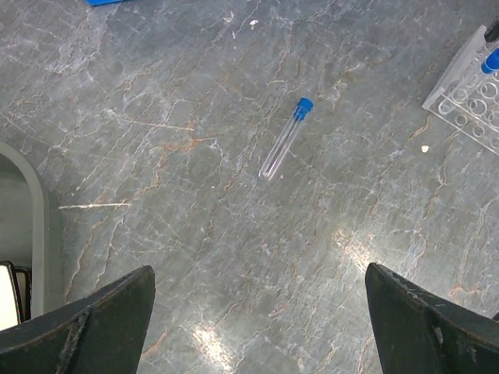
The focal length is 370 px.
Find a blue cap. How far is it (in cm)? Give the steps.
Position in the image: (303, 108)
Endpoints: (297, 120), (308, 99)
Size in the image = √((308 - 297)² + (120 - 99)²) = 24 px
Physical size ≈ 2.1 cm
Distance from the camera = focal length · physical size / size in the image = 370 · 2.1 / 24 = 32.4 cm
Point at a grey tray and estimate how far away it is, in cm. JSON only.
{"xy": [8, 214], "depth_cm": 32.6}
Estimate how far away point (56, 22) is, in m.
0.353
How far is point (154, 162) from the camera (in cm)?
33.7
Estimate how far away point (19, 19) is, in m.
0.353
